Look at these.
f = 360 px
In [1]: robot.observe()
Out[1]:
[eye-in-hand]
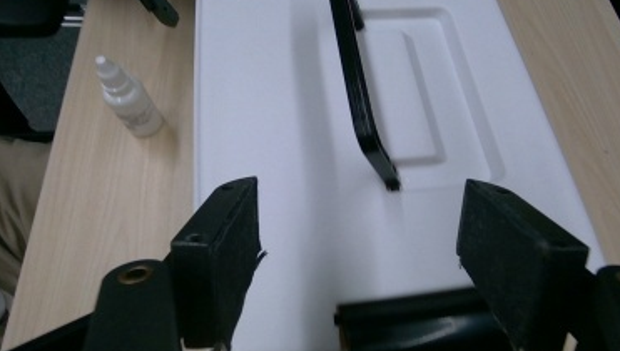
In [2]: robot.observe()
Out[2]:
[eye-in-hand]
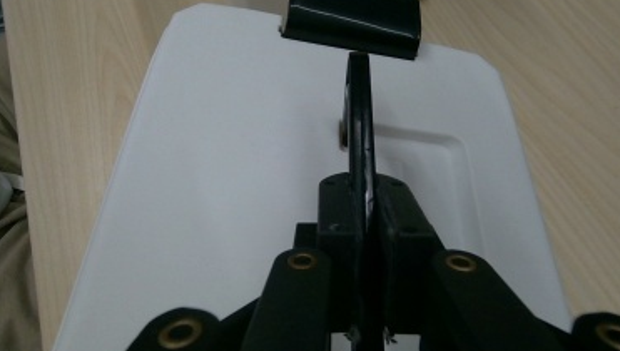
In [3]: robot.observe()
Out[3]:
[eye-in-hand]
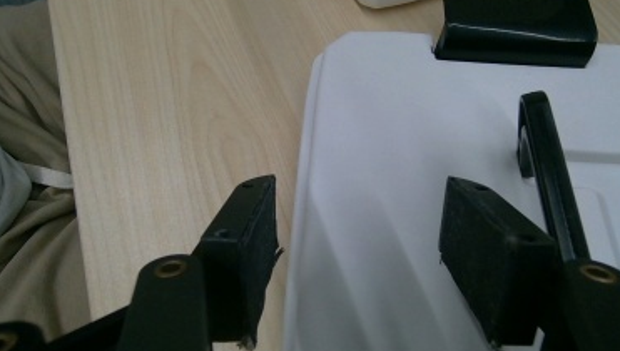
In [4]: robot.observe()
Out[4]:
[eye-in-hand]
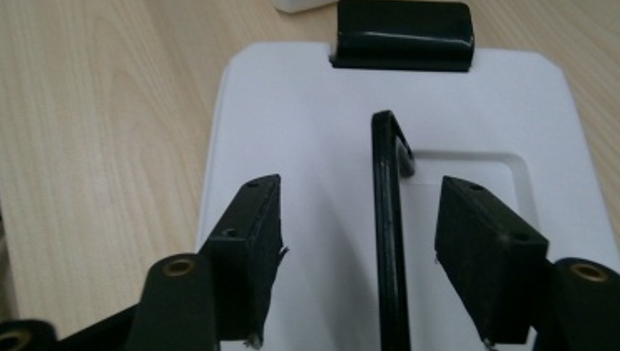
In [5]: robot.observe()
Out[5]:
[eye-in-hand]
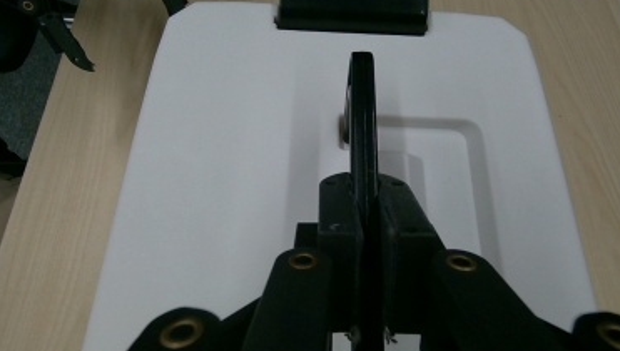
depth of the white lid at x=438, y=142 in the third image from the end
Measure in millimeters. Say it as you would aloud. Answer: one hundred forty-three millimetres
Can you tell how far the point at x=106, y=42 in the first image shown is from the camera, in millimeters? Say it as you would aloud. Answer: three hundred seventy millimetres
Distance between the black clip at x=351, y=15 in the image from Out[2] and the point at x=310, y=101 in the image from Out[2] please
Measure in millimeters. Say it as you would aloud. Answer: forty-seven millimetres
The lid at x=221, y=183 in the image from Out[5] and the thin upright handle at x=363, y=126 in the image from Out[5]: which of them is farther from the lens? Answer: the lid
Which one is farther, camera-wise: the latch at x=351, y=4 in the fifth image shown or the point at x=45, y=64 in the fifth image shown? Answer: the point at x=45, y=64 in the fifth image shown
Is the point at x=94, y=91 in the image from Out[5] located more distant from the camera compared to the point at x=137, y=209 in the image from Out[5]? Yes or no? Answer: yes
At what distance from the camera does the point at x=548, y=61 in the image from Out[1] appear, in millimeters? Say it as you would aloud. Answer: three hundred seventy-nine millimetres
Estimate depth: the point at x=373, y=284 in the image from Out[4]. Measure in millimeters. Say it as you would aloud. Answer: one hundred forty-two millimetres
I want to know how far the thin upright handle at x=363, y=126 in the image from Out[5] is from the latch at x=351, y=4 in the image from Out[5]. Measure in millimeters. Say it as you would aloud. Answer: seventy-five millimetres
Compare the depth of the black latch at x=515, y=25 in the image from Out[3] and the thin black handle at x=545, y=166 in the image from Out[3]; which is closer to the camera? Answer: the thin black handle
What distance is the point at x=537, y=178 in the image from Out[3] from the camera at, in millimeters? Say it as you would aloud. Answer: ninety-three millimetres
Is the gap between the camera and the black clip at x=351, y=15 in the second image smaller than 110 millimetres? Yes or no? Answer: no
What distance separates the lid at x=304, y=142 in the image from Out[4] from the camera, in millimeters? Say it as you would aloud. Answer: one hundred sixty-three millimetres
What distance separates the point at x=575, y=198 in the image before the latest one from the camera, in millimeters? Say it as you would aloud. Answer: one hundred fifty-five millimetres
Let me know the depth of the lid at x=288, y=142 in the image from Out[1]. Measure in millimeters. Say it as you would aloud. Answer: one hundred eighty millimetres
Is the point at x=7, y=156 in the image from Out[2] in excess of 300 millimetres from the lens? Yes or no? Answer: yes
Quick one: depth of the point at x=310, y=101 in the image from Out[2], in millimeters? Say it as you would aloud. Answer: one hundred sixty-six millimetres
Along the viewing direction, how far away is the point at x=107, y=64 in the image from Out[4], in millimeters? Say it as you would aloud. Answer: two hundred nine millimetres
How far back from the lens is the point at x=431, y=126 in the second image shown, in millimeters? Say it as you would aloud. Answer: one hundred sixty-four millimetres
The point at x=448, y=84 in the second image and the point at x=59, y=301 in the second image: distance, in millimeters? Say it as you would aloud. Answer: two hundred forty-two millimetres
